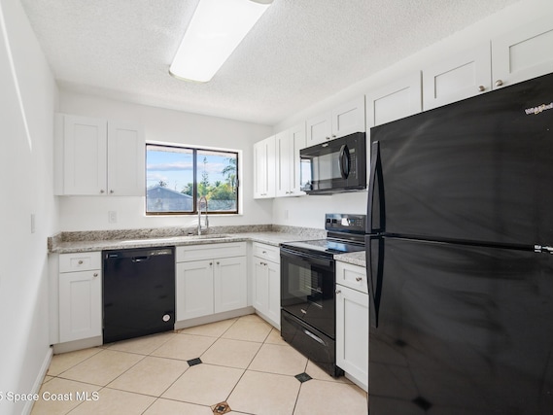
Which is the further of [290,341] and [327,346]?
[290,341]

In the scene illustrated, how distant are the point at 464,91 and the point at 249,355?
8.19ft

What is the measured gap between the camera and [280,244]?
2.69 metres

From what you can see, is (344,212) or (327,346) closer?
(327,346)

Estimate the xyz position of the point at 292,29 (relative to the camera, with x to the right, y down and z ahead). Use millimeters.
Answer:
(108, -1231, 1906)

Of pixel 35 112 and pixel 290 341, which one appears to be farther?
pixel 290 341

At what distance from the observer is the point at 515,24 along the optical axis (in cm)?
168

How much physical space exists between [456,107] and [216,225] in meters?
3.10

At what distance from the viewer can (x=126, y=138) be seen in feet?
9.58

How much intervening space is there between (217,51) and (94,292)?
7.70 feet

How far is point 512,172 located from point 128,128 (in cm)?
318

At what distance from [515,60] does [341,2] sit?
0.99 meters

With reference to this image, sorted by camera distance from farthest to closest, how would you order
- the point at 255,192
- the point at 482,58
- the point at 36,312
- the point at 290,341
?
the point at 255,192 → the point at 290,341 → the point at 36,312 → the point at 482,58

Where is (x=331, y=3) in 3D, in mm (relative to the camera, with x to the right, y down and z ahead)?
(335, -1233, 1662)

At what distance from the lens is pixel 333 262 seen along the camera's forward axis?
204 cm

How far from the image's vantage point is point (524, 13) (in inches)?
64.7

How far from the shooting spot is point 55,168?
2.58m

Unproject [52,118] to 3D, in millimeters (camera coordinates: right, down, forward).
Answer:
(-2028, -811, 2509)

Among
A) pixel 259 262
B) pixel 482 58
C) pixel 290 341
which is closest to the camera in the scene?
pixel 482 58

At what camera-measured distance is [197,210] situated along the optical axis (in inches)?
142

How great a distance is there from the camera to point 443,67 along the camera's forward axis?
166 centimetres

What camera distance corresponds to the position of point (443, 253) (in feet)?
3.62

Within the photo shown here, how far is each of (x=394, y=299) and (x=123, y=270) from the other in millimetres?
2436
